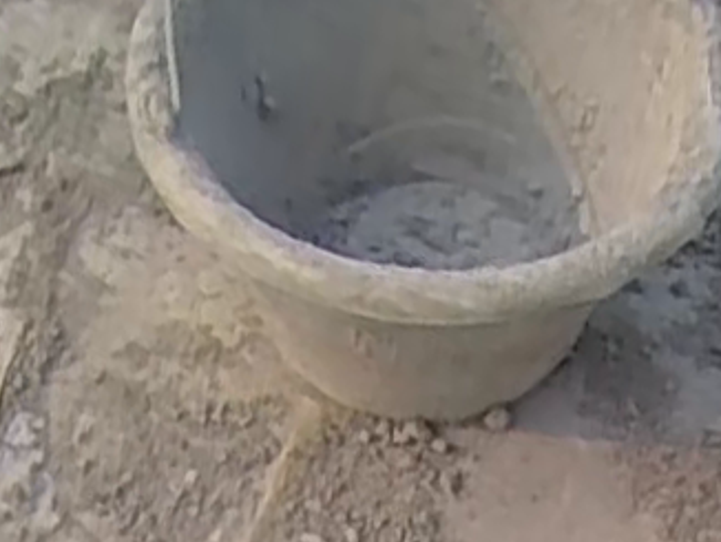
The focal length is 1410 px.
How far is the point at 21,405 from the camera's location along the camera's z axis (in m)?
0.679

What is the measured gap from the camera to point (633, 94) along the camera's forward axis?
0.677 metres

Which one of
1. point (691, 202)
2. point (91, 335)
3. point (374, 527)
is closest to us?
point (691, 202)

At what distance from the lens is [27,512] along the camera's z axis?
638mm

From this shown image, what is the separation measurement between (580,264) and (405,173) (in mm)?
253

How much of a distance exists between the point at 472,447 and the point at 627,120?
0.577ft

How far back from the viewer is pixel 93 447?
66.3 centimetres

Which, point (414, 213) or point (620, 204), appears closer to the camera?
point (620, 204)

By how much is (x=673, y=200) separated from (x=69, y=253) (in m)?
0.341

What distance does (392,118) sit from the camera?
0.764 m

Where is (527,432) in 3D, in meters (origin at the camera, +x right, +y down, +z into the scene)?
(0.079, 0.076, 0.661)

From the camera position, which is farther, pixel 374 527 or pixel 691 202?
pixel 374 527

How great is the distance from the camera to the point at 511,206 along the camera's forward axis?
75.5 cm

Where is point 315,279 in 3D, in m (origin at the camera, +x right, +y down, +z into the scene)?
(-0.017, 0.003, 0.525)

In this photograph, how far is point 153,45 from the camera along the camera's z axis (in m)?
0.607

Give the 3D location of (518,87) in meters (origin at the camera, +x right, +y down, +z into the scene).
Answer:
(0.083, -0.096, 0.742)

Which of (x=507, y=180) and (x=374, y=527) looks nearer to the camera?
(x=374, y=527)

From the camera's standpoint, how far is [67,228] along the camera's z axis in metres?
0.763

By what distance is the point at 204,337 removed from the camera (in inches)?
27.95

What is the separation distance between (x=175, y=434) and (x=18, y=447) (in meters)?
0.072

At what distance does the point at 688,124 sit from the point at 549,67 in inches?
6.29

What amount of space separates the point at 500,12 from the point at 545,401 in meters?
0.207

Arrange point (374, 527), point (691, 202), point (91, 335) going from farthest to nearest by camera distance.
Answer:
point (91, 335), point (374, 527), point (691, 202)
